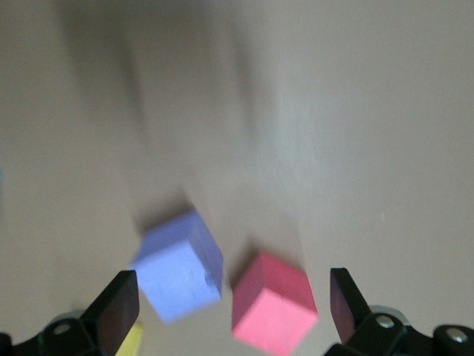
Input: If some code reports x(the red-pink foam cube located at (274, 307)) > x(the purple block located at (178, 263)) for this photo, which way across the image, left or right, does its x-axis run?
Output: right
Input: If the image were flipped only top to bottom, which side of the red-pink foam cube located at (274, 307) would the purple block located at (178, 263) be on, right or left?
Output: left
